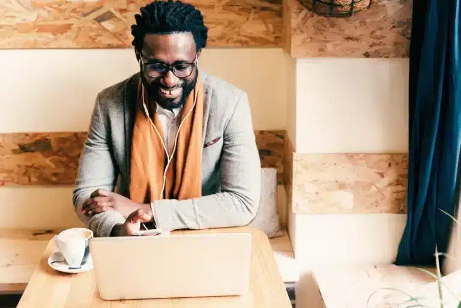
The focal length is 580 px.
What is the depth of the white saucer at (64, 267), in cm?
160.9
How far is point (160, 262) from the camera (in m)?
1.369
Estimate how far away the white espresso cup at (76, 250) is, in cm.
161.4
